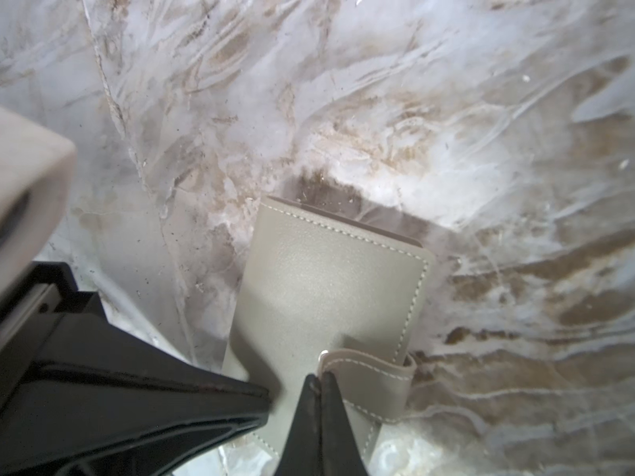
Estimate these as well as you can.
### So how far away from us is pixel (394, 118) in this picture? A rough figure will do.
about 4 inches

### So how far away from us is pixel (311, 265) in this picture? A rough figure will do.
about 4 inches

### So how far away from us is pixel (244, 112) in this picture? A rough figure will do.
about 6 inches

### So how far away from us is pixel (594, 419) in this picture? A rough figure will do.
about 3 inches

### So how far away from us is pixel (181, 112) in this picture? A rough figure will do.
about 6 inches

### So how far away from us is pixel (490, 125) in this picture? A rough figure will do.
about 4 inches

